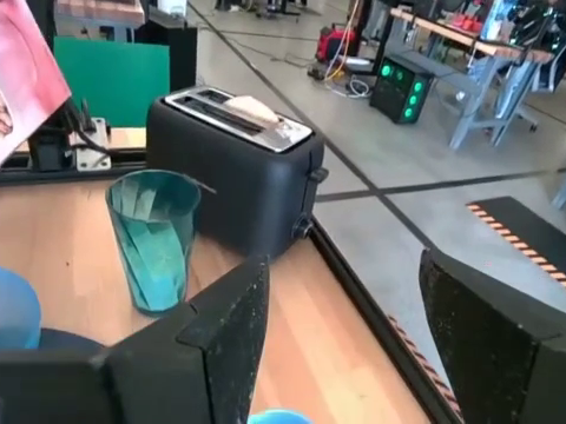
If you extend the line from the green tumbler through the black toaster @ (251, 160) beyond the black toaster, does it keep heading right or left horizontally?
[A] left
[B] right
[B]
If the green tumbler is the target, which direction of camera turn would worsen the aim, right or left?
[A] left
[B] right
[B]
